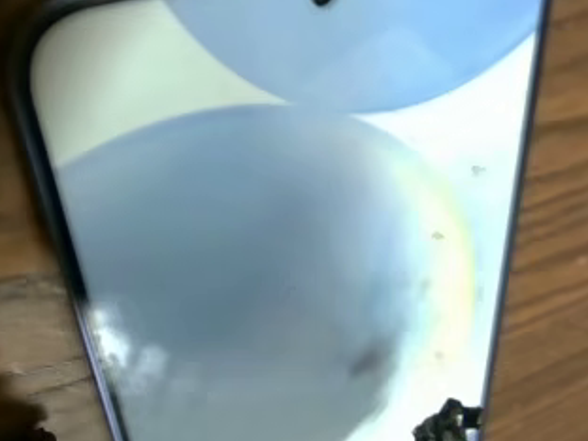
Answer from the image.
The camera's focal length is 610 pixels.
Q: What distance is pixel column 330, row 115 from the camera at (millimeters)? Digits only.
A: 92
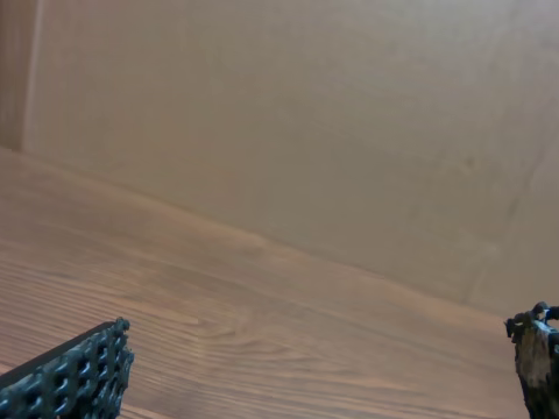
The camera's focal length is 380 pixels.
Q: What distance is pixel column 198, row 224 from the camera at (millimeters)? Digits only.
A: 627
